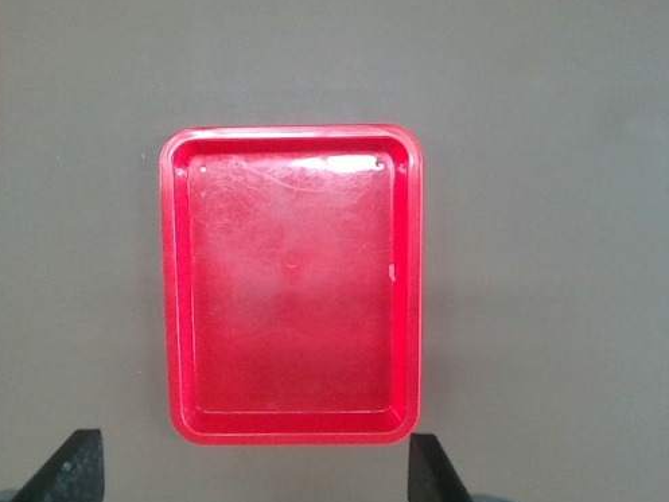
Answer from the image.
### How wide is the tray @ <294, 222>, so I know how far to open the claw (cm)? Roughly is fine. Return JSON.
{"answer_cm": 27}

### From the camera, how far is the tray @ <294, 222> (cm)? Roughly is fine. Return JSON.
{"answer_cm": 56}

